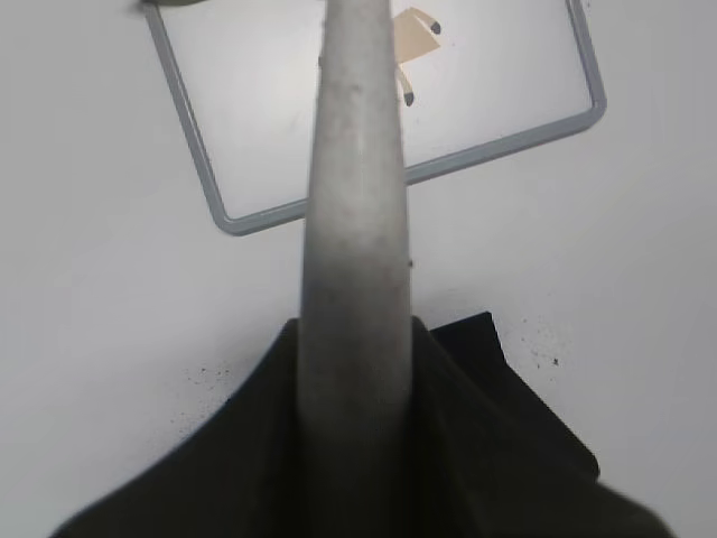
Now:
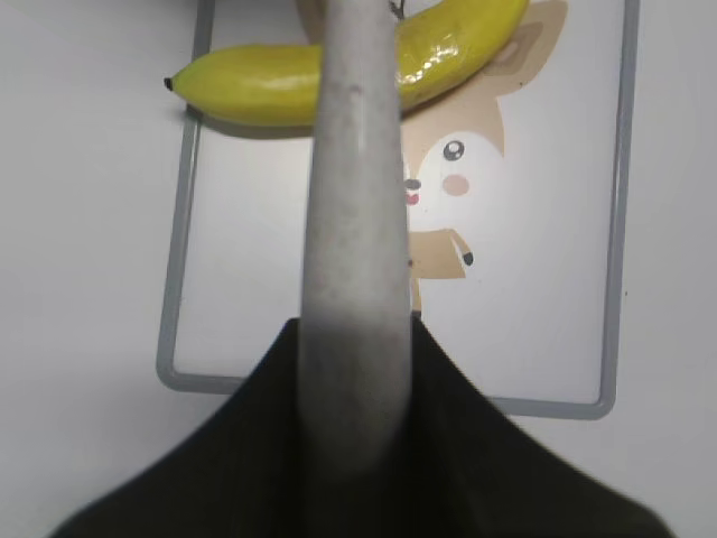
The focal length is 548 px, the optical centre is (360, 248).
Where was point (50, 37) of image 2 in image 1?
out of view
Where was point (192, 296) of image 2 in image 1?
[218, 154]
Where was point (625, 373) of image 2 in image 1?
[609, 74]
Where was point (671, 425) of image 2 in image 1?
[663, 104]
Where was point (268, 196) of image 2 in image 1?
[243, 42]
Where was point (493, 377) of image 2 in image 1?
[494, 122]
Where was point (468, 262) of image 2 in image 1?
[438, 31]
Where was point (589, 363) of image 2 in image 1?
[574, 77]
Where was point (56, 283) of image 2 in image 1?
[106, 186]
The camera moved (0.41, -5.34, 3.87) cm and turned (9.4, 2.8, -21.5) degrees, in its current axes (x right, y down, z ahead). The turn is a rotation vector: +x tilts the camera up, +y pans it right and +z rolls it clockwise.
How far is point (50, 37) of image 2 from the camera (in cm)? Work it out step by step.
Same point in image 1: out of view, so can't triangulate
Depth ≈ 27.2 cm
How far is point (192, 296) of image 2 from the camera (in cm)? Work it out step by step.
Same point in image 1: (218, 154)
Lens distortion: small
Corrected for the turn = (218, 154) rotated by (-9.4, -2.8, 21.5) degrees = (221, 192)
Parallax in y = 192 - 296 = -104 px
Pixels from centre = 192 - 248 = -56 px
Depth = (focal length · move down - pixels from centre · move ahead) / parallax = (548 · (-5.34) - (-56) · 3.87) / (-104) = (-2926.32 - (-216.72)) / (-104) = -2709.6 / (-104) = 26.1 cm
